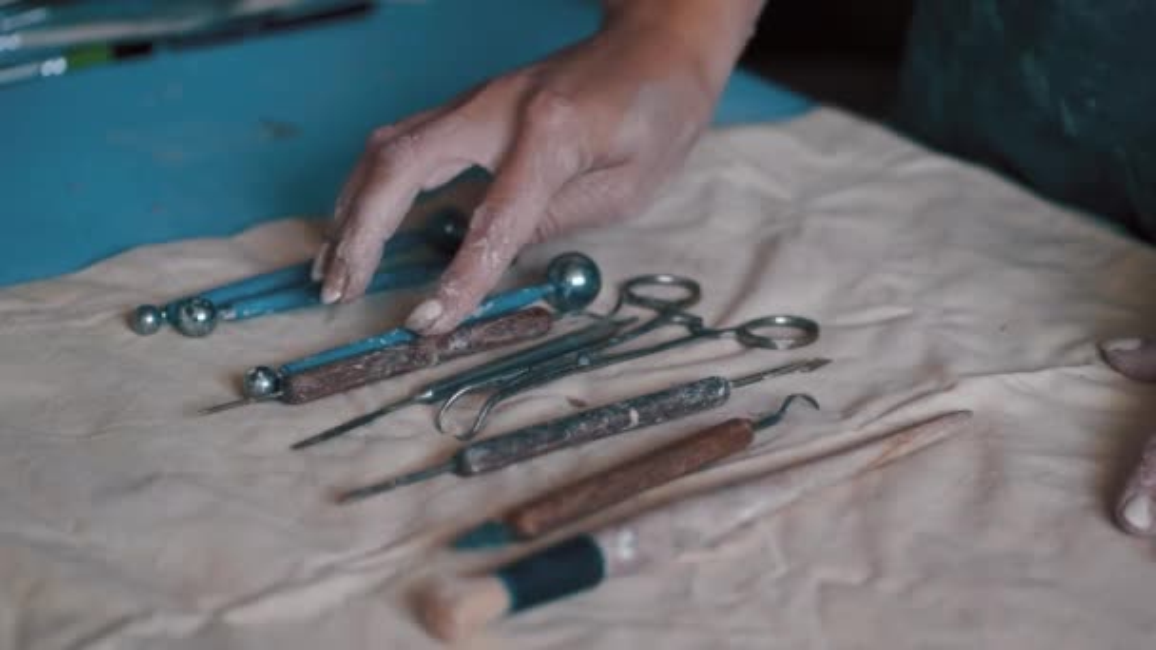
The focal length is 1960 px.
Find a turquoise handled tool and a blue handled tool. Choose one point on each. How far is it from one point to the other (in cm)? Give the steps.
Turquoise handled tool: at (584, 428), depth ≈ 60.6 cm
Blue handled tool: at (556, 291), depth ≈ 67.8 cm
Difference in the image plane ≈ 4.5 cm
Depth difference = 67.8 − 60.6 = 7.2 cm
Total distance = √(difference in the image plane² + depth difference²) = √(4.5² + 7.2²) = 8.5 cm
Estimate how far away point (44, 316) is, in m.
0.67
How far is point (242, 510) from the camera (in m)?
0.58
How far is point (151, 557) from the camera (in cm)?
55.9
